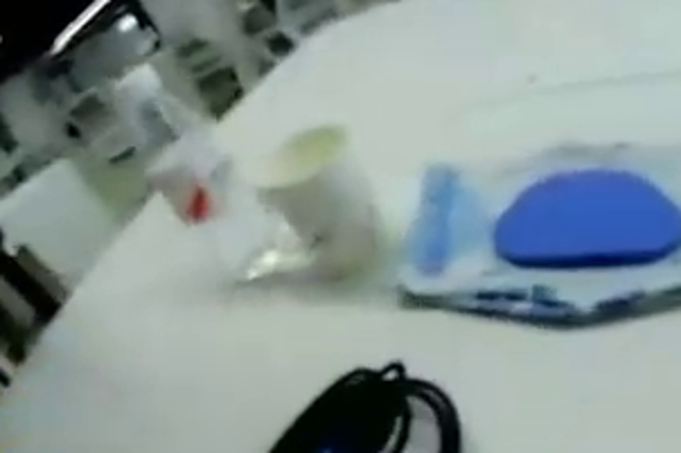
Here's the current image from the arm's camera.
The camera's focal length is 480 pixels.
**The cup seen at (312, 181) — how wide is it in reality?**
roughly 0.052 m

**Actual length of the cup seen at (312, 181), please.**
It measures roughly 0.097 m.

